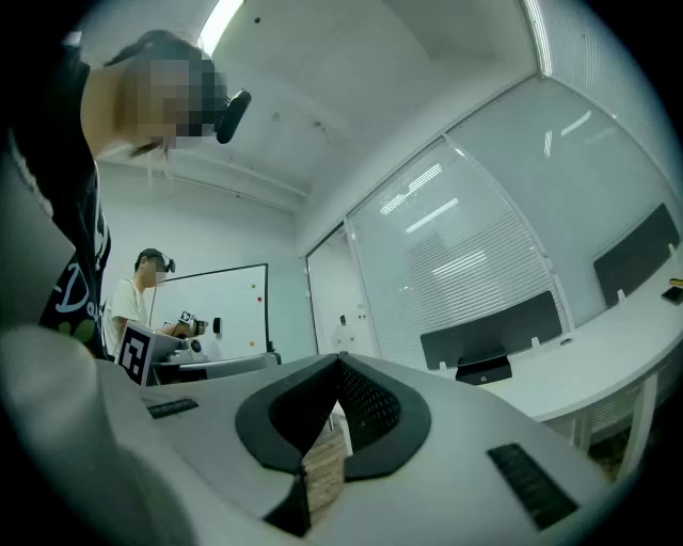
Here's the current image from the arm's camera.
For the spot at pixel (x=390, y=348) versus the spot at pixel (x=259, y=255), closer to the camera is the spot at pixel (x=390, y=348).
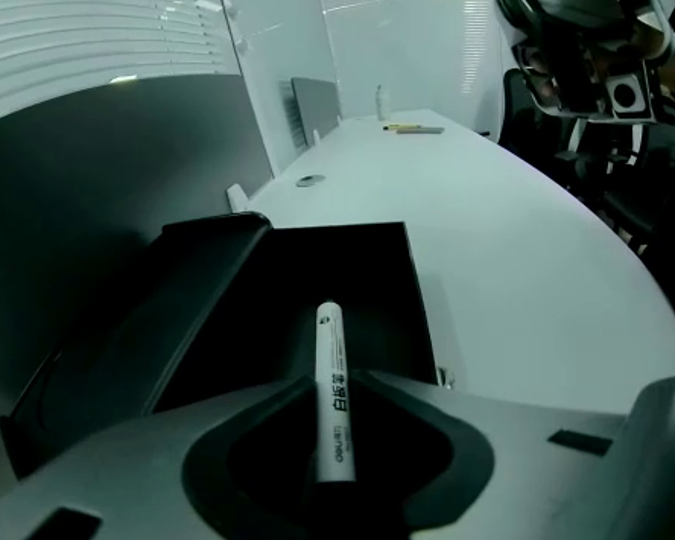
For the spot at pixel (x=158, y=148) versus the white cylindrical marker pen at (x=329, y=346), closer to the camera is the white cylindrical marker pen at (x=329, y=346).
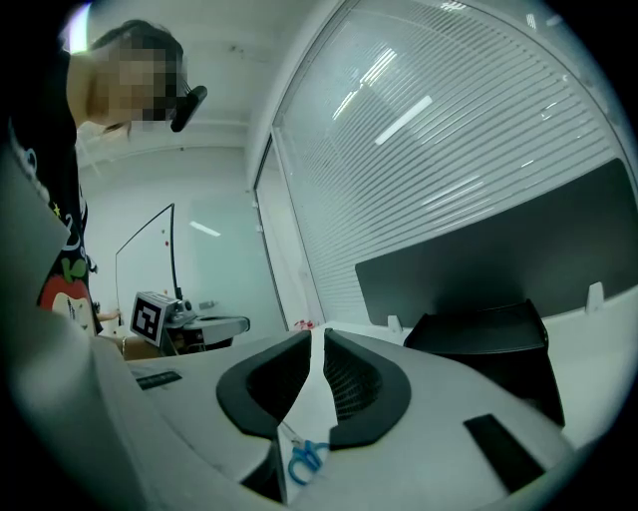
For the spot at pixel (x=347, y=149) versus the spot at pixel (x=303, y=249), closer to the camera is the spot at pixel (x=347, y=149).
